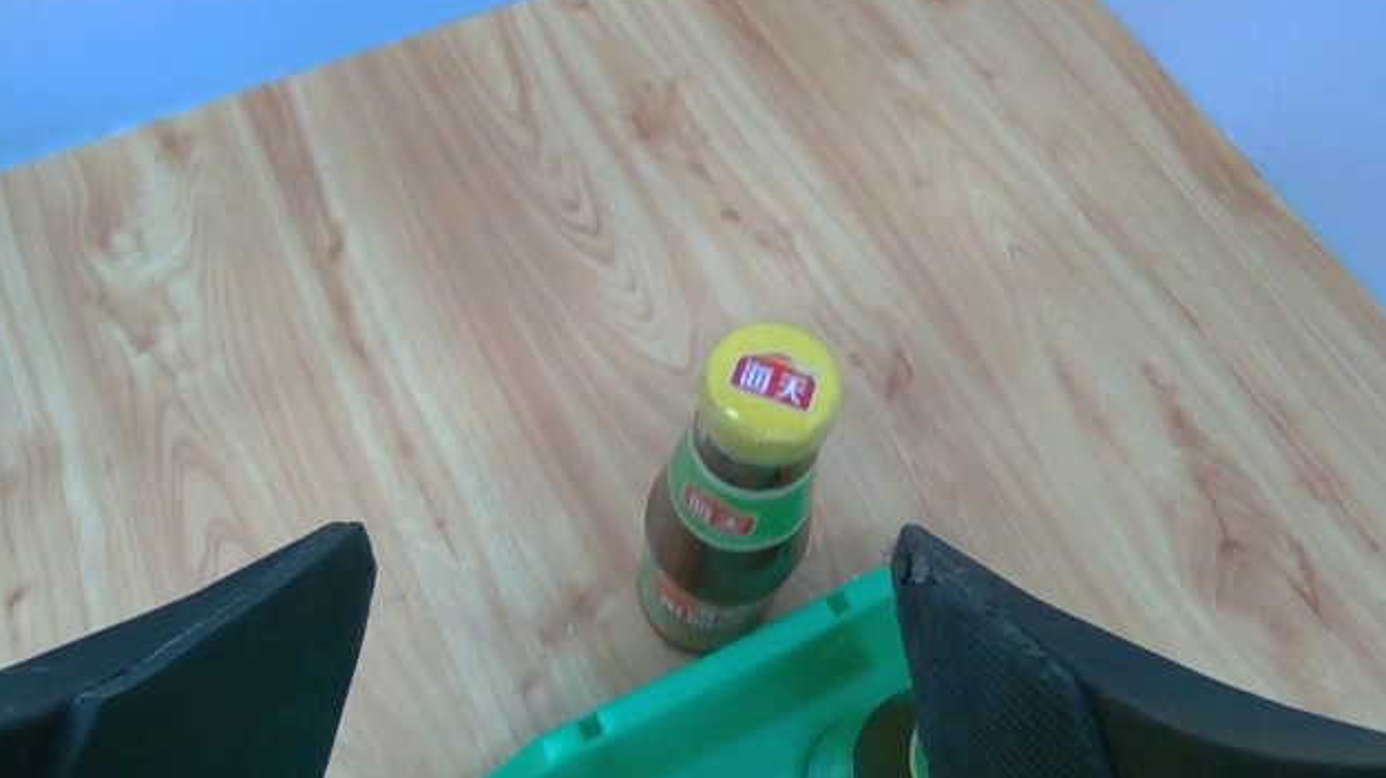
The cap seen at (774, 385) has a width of 3.0 cm.
